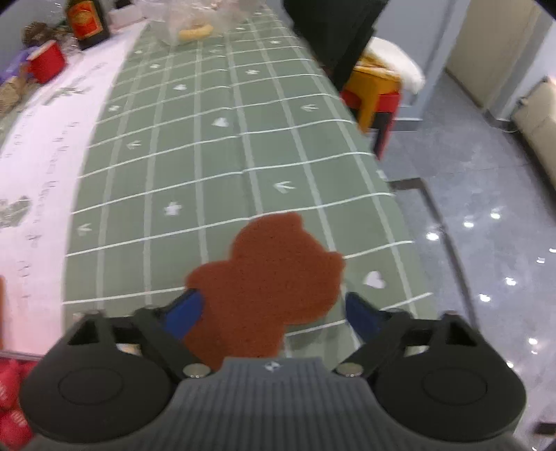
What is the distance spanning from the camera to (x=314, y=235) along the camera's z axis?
0.662ft

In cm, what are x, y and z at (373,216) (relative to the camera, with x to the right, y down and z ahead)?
(8.2, -1.4, 20.5)

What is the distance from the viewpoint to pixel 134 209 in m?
0.213

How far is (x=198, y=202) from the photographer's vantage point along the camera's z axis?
0.215m

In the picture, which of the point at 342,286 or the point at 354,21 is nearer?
the point at 342,286

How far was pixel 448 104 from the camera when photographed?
4.759 feet

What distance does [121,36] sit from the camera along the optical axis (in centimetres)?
41.4

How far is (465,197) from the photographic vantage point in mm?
1113

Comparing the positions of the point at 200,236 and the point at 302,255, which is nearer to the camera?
the point at 302,255

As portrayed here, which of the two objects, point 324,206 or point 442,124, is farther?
point 442,124

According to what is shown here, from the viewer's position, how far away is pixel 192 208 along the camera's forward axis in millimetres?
213

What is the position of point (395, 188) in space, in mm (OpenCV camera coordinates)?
(573, -213, 1121)

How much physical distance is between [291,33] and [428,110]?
1.539 m

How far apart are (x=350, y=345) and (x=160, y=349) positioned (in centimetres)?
14.2

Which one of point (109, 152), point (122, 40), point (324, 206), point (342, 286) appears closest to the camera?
point (342, 286)

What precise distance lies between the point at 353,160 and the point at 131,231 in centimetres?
21.1

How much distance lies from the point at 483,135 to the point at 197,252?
6.986 ft

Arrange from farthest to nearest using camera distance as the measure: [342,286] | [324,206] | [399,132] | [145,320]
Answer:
[399,132]
[324,206]
[342,286]
[145,320]

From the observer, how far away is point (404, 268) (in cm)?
18.7

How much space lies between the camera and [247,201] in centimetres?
21.4

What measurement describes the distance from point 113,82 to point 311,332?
0.452m

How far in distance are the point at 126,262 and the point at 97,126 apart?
8.40 inches

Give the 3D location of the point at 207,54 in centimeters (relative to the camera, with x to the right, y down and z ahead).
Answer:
(-10.3, -28.0, 32.5)
